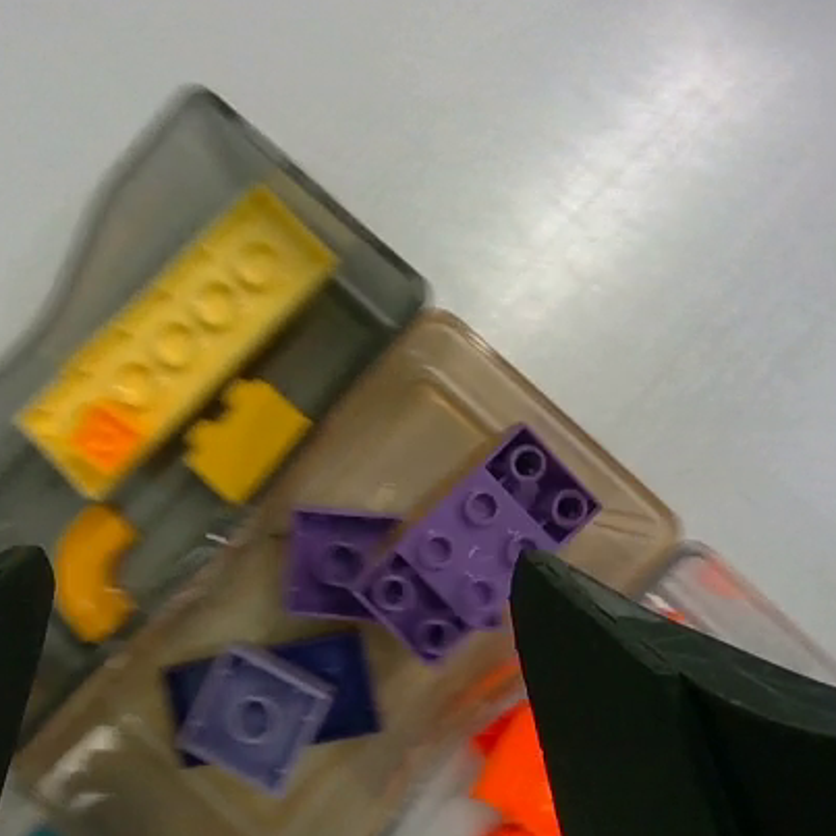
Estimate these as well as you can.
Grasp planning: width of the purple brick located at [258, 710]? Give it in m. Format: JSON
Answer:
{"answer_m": 0.033}
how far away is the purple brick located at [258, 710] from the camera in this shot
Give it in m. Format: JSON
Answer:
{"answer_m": 0.227}
